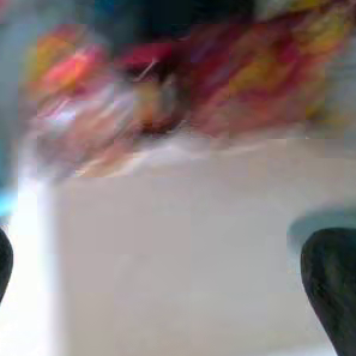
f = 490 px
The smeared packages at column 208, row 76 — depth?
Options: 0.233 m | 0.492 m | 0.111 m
0.492 m
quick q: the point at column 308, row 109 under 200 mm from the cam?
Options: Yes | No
No
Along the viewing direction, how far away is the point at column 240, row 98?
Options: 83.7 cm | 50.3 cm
50.3 cm
